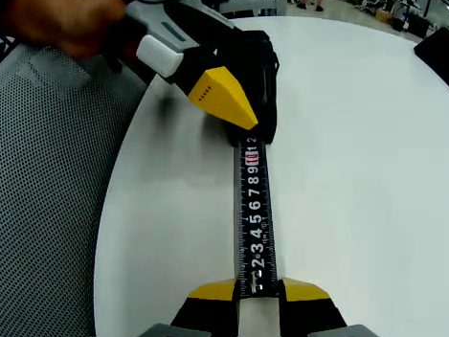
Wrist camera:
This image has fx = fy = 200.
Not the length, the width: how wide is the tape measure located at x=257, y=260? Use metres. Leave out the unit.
0.024
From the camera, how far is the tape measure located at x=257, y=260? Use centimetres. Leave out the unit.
11.9
